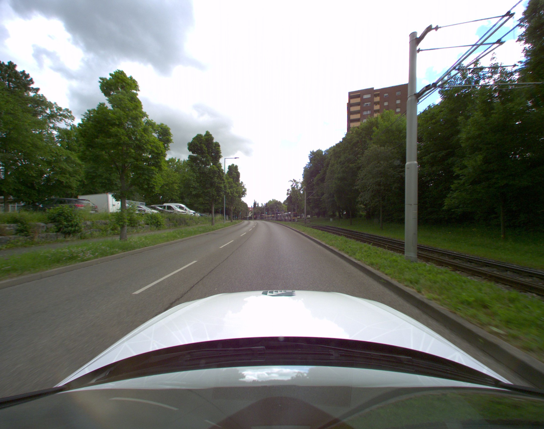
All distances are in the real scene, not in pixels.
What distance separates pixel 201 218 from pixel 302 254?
90.0ft

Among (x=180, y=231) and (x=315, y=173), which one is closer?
(x=180, y=231)

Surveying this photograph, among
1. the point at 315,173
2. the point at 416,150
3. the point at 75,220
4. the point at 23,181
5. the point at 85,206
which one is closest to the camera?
the point at 416,150

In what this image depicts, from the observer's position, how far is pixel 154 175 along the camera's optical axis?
965 cm

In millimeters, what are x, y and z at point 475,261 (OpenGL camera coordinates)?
(7559, -1804, -7723)

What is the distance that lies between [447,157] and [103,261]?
24.3 meters

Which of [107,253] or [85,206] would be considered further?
[85,206]

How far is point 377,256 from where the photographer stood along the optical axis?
621 cm

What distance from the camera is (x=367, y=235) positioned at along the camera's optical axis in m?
16.5

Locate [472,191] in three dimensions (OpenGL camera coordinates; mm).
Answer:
(12515, 1378, -12941)

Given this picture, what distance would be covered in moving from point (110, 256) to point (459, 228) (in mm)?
25076

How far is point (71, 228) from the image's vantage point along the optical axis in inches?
424

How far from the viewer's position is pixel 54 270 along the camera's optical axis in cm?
556

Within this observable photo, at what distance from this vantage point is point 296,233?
16.5m

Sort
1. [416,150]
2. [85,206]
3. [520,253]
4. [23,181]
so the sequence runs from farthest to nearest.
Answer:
[23,181] → [85,206] → [520,253] → [416,150]

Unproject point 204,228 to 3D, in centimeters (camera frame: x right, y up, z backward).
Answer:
(-698, -144, -1988)

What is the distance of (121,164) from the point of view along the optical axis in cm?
966

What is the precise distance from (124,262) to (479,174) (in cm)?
2298

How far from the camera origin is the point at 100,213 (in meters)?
14.0

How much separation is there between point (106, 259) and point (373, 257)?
8962 mm

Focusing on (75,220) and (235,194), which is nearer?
(75,220)

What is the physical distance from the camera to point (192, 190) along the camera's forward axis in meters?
21.6

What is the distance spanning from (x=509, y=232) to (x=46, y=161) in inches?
1751
